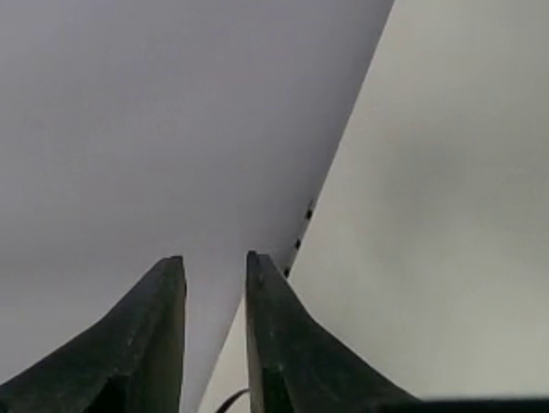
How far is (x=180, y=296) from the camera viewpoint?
0.129 metres

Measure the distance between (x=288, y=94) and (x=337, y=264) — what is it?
0.602ft

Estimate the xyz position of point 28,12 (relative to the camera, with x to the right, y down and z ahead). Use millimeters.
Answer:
(-201, -158, 588)

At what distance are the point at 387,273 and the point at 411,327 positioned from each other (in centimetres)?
5.1

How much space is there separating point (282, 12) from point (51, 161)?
0.783ft

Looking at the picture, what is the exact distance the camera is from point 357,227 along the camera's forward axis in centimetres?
52.5

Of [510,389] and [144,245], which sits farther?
[144,245]

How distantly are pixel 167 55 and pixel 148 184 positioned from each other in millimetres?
118

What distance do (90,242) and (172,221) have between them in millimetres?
77

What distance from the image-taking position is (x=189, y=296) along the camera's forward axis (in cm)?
71.0

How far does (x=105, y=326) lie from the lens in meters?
0.106

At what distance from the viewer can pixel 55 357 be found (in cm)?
9.4

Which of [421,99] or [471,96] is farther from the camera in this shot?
[421,99]

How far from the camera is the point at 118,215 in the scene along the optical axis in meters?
0.666

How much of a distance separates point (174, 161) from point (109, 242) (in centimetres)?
9.7

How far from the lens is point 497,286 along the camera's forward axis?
0.356 meters

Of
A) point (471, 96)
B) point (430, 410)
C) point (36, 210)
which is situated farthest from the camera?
point (36, 210)

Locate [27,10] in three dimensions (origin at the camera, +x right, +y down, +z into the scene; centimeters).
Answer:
(-20.2, -16.0, 58.7)

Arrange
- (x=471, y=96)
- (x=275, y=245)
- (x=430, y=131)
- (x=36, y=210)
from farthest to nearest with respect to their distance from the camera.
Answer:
(x=275, y=245) → (x=36, y=210) → (x=430, y=131) → (x=471, y=96)

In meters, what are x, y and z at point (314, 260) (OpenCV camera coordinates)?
(0.031, 0.042, 0.586)

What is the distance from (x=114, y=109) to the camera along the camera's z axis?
630 millimetres

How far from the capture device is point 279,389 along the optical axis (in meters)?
0.083

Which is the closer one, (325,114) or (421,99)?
(421,99)
